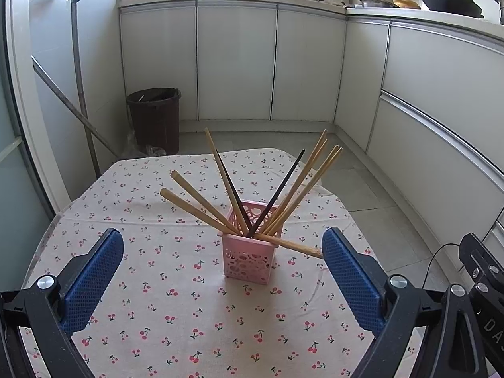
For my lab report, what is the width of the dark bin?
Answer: about 0.219 metres
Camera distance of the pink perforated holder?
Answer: about 0.310 metres
